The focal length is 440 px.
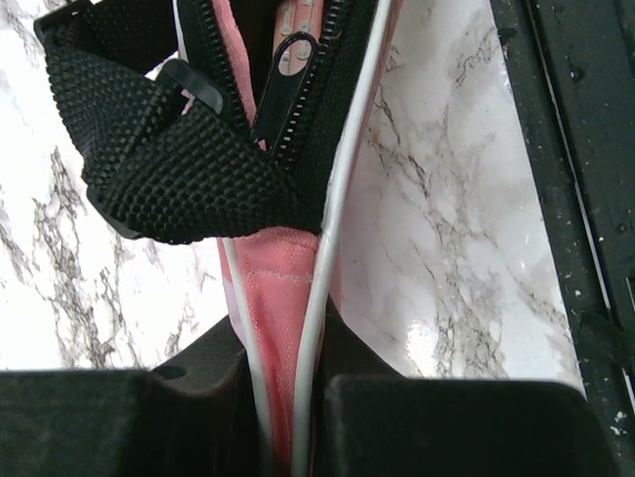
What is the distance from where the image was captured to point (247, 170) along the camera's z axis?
0.218ft

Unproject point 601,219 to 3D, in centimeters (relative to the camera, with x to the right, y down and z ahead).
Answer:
(17.4, -1.2, 26.6)

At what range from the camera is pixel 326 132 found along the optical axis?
0.080m

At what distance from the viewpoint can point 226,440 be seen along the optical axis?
0.063 metres

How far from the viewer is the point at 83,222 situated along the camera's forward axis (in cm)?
38.9

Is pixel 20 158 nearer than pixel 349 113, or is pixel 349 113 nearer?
pixel 349 113

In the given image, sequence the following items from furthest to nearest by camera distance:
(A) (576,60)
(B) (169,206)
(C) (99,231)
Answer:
(C) (99,231) > (A) (576,60) > (B) (169,206)

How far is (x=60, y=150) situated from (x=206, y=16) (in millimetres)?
375

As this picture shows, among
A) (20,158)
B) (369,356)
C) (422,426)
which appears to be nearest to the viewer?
(422,426)

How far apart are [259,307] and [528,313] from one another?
0.831 feet

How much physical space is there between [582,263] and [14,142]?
0.490 m

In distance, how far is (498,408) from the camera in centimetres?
3.2

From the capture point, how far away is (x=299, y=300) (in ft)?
0.237

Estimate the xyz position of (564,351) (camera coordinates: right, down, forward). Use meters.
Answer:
(0.157, 0.071, 0.274)

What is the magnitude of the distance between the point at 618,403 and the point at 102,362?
40.7 cm

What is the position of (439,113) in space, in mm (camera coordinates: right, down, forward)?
(81, -83, 290)

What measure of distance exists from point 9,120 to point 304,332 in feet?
1.530

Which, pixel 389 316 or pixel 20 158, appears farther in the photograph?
pixel 20 158

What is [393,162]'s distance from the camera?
0.301 metres

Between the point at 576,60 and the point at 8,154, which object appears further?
the point at 8,154

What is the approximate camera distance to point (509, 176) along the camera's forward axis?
0.915 feet

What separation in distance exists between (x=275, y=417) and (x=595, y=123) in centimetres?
28.0

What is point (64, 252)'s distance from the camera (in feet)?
1.305
